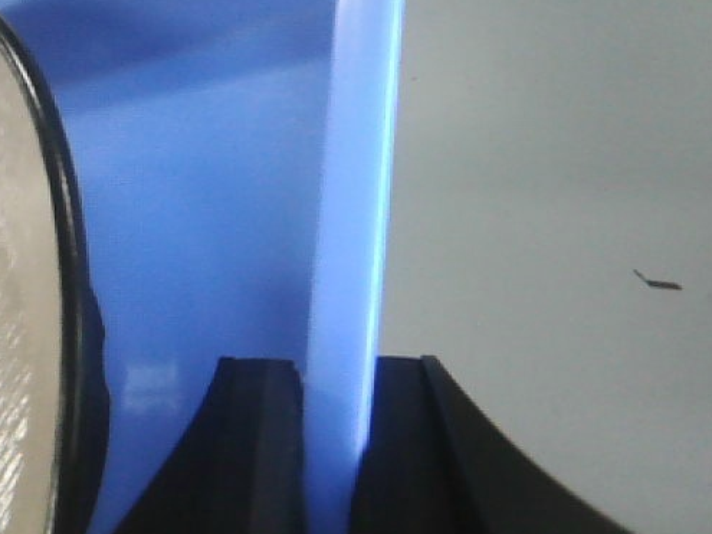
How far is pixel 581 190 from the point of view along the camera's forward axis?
47.96 inches

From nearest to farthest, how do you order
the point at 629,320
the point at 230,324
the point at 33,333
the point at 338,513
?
the point at 338,513, the point at 33,333, the point at 230,324, the point at 629,320

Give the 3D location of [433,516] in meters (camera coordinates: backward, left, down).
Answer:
(-0.088, -0.009, 0.030)

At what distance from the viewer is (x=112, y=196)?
0.205m

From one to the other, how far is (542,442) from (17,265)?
114.9 cm

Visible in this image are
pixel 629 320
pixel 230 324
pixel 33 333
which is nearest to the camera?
pixel 33 333

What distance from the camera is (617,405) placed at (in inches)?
44.84

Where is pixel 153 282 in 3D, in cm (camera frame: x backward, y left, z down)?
(-19.2, 5.5, 0.4)

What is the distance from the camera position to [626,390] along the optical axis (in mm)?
1134

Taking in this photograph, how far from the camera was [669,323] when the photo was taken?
3.645ft

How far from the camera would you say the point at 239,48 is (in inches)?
7.24

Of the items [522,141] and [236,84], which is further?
[522,141]

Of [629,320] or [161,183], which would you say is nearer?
[161,183]

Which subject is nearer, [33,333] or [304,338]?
[33,333]

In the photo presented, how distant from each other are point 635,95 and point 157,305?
1.155 metres

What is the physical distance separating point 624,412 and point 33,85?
44.21 inches

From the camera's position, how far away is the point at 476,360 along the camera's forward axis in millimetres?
1294

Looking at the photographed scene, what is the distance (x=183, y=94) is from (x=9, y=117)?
5.3 cm

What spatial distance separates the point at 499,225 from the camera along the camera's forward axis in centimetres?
130.3

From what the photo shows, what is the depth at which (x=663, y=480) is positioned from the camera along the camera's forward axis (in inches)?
42.75

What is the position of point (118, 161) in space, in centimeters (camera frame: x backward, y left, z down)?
(-20.5, 6.9, -3.1)

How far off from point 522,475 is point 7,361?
12.2cm
